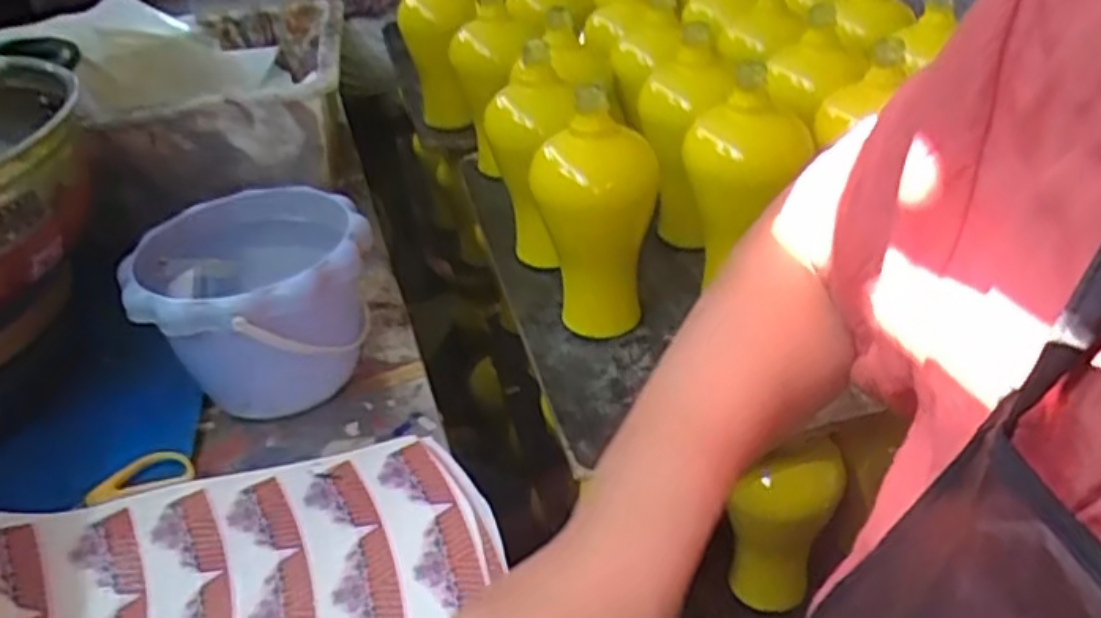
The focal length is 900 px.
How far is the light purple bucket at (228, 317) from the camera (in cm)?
60.8
